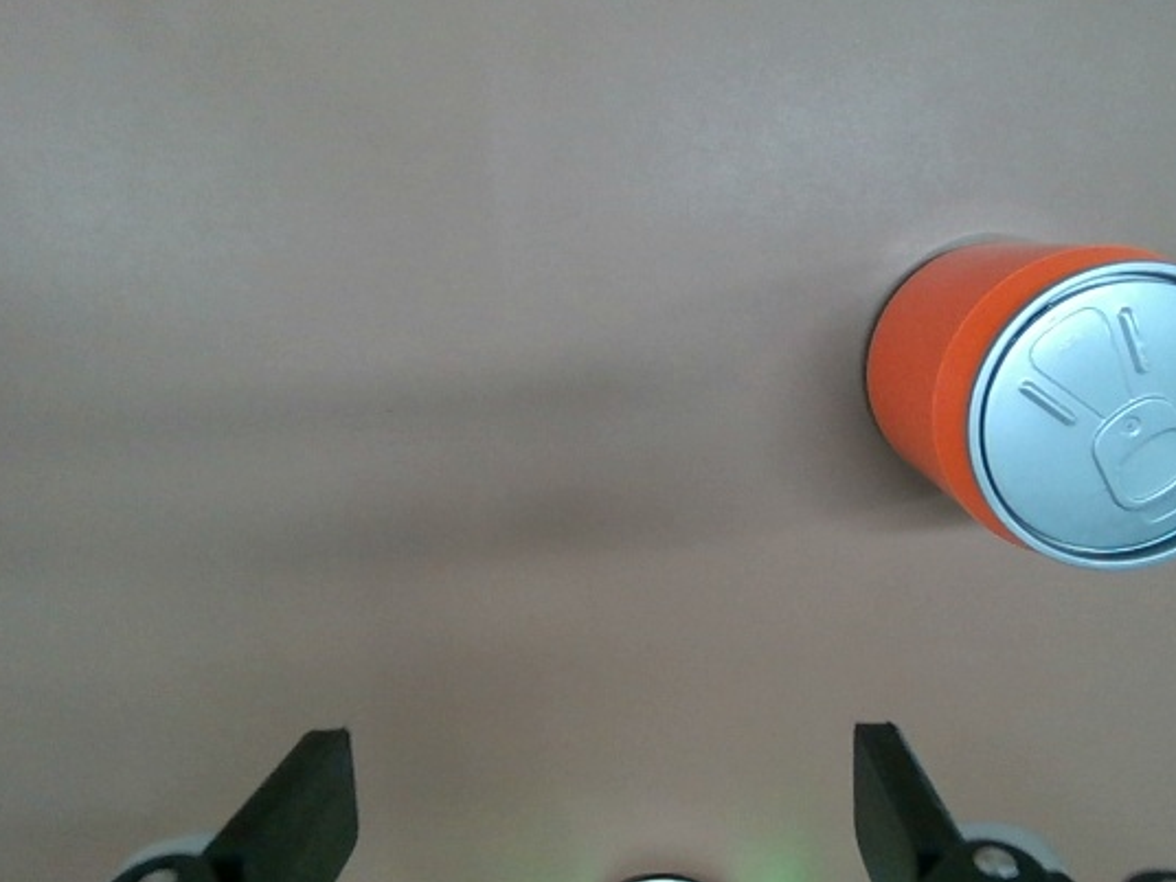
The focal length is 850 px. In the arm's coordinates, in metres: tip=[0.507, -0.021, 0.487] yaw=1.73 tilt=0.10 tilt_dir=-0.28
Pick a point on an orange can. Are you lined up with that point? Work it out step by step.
Orange can: at (1087, 393)
Going straight down, the gripper lands at: (667, 376)
Gap right in the image ≈ 0.221 m
Gap up in the image ≈ 0.019 m
Image right, in the arm's axes = (cos(yaw), sin(yaw)) = (cos(1.73), sin(1.73)) = (-0.159, 0.987)
Image up, in the arm's axes = (-sin(yaw), cos(yaw)) = (-0.987, -0.159)
Move = gap right × image right + gap up × image up = 0.221 × (-0.159, 0.987) + 0.019 × (-0.987, -0.159) = (-0.054, 0.215) m
New position = tip + move = (0.507, -0.021) + (-0.054, 0.215) = (0.453, 0.194) m
Distance to move = √((-0.054)² + 0.215²) = 0.222 m
Lined up (within 0.02 m)? 0.222 ≥ 0.02, so no
